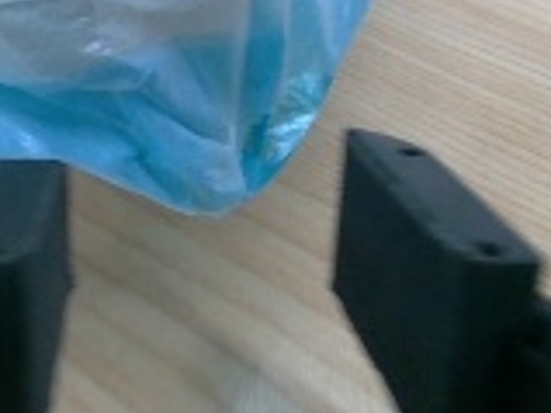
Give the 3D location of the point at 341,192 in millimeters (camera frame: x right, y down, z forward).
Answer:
(8, -2, 104)

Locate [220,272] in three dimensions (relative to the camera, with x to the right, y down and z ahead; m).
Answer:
(-0.011, 0.013, 0.146)

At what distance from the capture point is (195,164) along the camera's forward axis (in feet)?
0.403

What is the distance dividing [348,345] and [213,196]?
0.116ft

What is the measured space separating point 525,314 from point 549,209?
8.8 centimetres

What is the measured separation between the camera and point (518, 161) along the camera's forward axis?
16.8 cm

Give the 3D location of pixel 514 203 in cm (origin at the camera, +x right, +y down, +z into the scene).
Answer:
(4.7, -0.1, 16.1)

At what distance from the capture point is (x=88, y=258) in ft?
0.480

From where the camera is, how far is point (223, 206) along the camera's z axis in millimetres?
141

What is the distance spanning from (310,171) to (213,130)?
4.5cm

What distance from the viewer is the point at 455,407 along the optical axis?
0.268 feet

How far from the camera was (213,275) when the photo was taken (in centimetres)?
14.6

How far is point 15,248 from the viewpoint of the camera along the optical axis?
2.85 inches

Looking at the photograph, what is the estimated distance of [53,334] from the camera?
0.279 feet

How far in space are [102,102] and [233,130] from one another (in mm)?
22

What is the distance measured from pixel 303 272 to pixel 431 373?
6.5cm

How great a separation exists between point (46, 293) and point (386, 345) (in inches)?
1.57

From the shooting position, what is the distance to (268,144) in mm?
134
